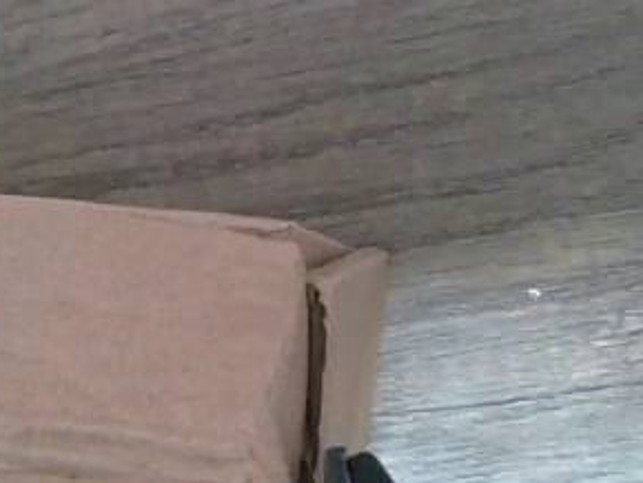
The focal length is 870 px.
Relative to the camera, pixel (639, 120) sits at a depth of 0.178 m.
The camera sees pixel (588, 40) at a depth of 0.179 m.
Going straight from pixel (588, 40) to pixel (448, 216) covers 0.046 m.
